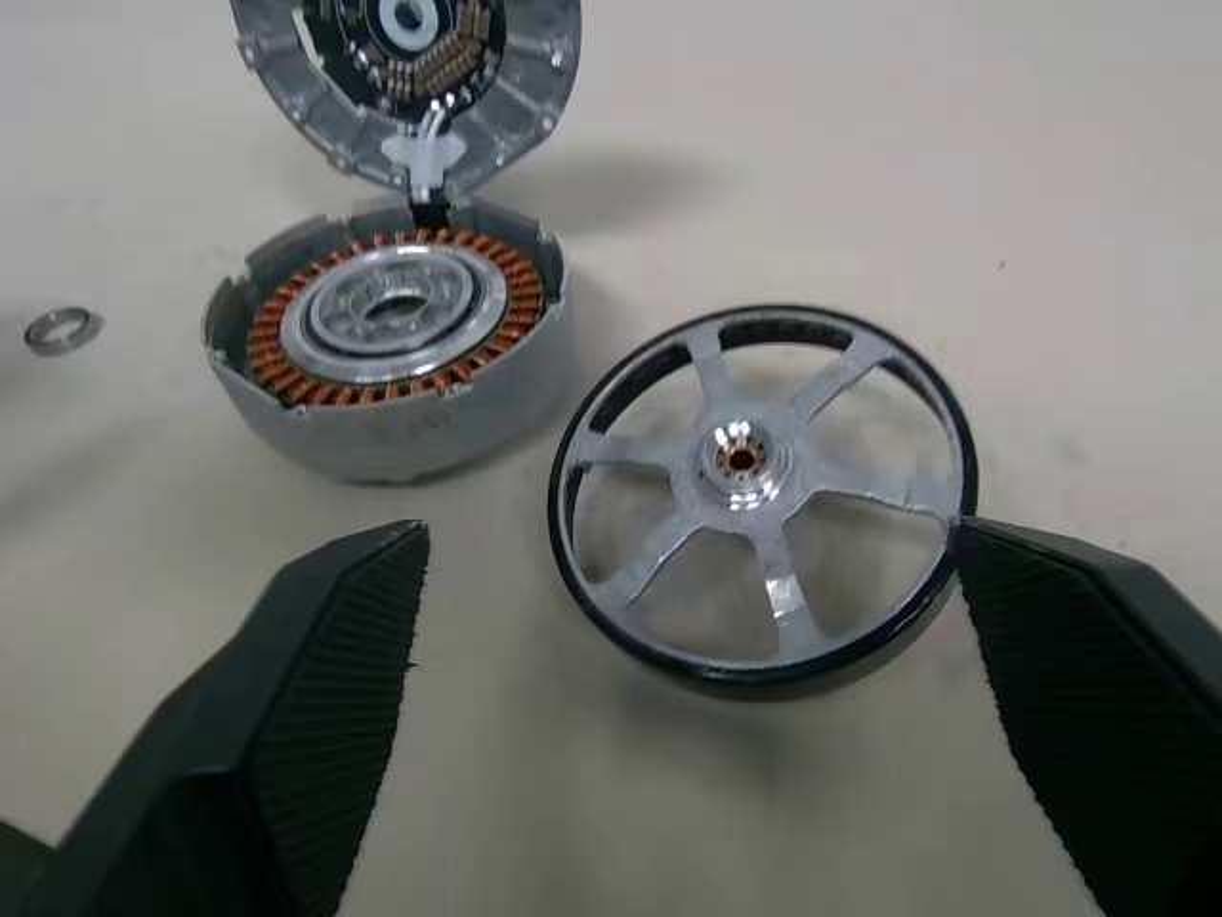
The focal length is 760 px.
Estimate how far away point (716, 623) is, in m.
0.156
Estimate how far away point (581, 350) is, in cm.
21.8
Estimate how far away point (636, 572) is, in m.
0.147
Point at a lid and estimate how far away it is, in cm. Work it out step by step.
Position in the image: (422, 96)
Edges: (275, 101), (566, 101)
Size in the image = 566 − 275 = 291 px
Actual size ≈ 8.2 cm
Distance = focal length × actual size / size in the image = 760 × 8.2 / 291 = 21.4 cm
